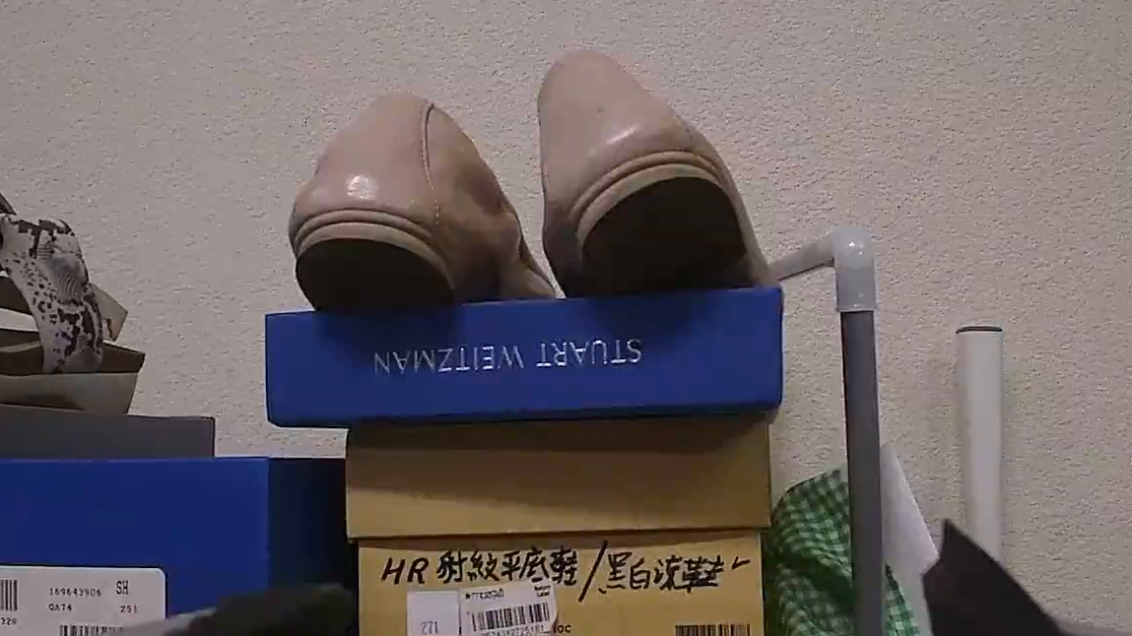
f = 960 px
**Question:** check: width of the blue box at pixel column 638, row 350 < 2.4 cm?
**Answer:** no

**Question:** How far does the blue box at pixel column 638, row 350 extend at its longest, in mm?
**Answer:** 165 mm

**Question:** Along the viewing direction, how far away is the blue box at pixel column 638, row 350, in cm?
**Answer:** 29.2 cm

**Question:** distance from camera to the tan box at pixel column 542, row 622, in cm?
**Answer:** 32.4 cm

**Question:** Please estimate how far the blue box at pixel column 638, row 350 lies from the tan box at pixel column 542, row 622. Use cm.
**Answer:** 10.3 cm

